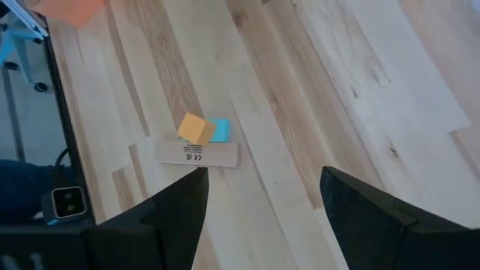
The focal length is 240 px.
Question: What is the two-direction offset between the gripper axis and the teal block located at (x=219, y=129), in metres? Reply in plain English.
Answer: The alignment correction needed for the teal block located at (x=219, y=129) in the gripper's frame is 0.040 metres left and 0.045 metres down.

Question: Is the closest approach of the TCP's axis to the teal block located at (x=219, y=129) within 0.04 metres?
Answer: nope

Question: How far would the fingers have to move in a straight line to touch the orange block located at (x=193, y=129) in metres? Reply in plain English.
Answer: The orange block located at (x=193, y=129) is located 0.192 metres from the end effector's fingertips.

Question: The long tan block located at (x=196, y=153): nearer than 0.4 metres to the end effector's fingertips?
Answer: yep

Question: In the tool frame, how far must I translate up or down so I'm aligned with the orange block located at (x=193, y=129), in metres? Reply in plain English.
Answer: For the arm to point straight at the orange block located at (x=193, y=129), its up/down shift in the gripper's frame is 0.037 metres down.

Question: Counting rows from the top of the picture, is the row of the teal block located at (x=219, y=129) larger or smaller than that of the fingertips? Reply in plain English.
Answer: The row number is smaller for the teal block located at (x=219, y=129).

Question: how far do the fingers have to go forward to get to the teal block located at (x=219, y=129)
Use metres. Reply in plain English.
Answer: The teal block located at (x=219, y=129) lies ahead of the gripper tips, along the gripper axis, by 0.199 metres.

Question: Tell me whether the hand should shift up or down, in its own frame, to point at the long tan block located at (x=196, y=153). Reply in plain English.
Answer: To aim directly at the long tan block located at (x=196, y=153), the end effector must shift, in its own frame, down.

